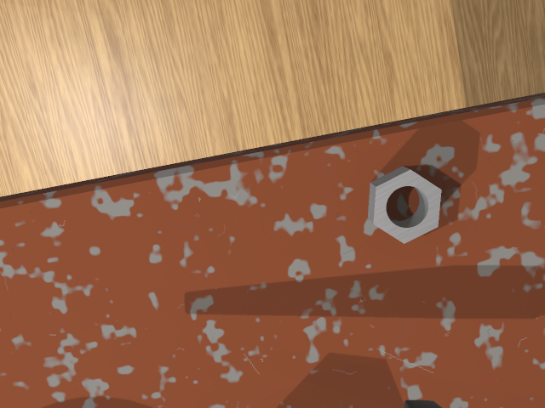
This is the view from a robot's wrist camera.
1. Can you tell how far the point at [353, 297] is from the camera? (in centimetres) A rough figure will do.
about 17cm
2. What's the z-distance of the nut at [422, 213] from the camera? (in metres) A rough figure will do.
about 0.16m
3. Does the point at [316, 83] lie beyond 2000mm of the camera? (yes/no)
no
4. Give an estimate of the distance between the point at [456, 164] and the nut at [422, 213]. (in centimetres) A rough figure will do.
about 2cm
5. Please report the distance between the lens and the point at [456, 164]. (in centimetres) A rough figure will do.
about 16cm
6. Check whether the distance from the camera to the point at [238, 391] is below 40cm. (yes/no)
yes
